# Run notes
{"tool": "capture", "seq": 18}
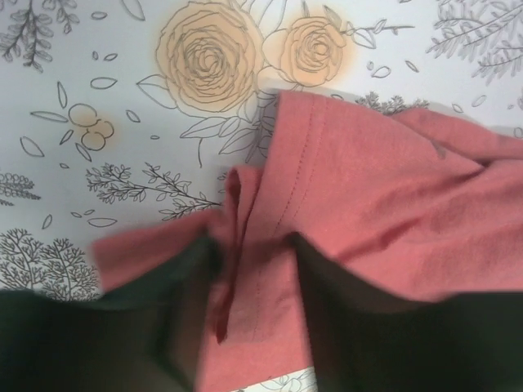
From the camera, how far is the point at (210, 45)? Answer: ~11.7 centimetres
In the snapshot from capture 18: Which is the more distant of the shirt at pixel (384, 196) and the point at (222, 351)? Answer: the point at (222, 351)
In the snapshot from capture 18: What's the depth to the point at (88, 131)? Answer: ~11.9 centimetres
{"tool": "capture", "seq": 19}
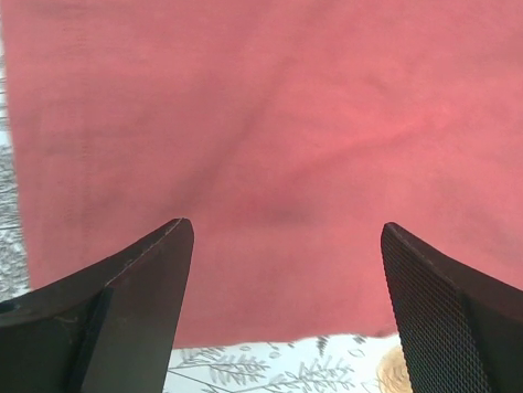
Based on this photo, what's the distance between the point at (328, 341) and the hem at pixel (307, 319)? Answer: ~1.9 centimetres
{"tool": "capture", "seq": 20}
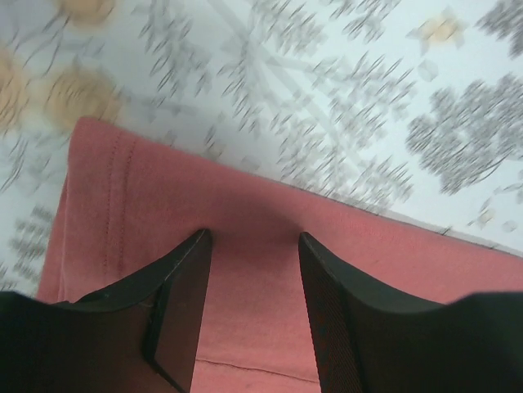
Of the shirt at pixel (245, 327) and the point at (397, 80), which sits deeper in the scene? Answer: the shirt at pixel (245, 327)
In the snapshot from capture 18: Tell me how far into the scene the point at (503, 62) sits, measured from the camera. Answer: ~15.1 centimetres
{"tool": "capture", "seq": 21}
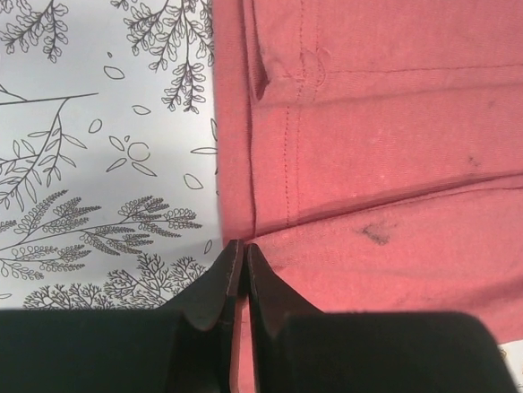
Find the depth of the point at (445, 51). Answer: ~14.4 centimetres
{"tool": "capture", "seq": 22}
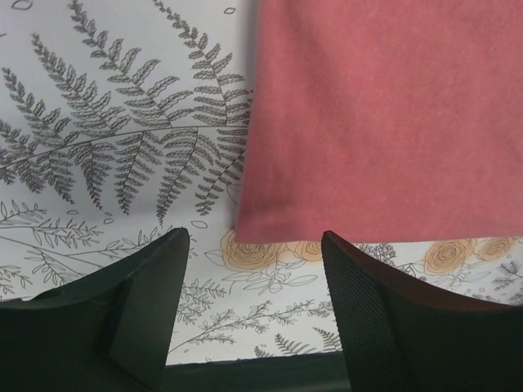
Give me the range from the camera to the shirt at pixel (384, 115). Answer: ~15.2 centimetres
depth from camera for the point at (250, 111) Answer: ~14.7 centimetres
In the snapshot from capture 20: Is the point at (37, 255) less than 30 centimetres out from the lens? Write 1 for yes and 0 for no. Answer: 1
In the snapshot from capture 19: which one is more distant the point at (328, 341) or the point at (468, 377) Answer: the point at (328, 341)
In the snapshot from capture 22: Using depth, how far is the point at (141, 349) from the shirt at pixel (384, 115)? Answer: ~14.0 centimetres
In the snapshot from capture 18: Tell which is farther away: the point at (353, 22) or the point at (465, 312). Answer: the point at (353, 22)
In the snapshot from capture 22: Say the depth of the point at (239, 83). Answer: ~14.0 centimetres
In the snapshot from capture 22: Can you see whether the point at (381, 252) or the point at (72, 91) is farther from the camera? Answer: the point at (381, 252)
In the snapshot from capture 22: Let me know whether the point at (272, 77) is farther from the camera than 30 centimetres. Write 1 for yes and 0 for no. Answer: 0
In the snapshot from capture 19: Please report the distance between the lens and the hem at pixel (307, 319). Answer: ~23.7 centimetres
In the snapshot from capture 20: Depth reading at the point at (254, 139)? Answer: ~14.1 centimetres
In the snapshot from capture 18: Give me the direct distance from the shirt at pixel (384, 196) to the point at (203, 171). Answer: ~8.6 centimetres
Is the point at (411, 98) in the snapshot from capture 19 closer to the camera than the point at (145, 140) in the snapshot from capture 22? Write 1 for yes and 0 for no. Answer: 0
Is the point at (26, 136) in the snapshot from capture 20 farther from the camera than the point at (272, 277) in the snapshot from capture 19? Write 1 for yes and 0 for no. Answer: 0
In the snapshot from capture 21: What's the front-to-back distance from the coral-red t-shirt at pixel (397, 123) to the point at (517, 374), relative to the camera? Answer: ~9.1 centimetres
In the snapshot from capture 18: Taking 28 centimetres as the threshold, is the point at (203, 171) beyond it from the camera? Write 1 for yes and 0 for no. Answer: 0
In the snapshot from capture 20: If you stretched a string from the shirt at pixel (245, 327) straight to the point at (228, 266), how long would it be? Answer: ~3.8 centimetres
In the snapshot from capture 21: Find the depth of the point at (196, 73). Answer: ~12.7 centimetres
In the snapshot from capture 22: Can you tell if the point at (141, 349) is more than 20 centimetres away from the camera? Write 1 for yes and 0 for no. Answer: 0
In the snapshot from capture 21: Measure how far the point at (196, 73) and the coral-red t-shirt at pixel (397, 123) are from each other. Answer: ~8.7 centimetres
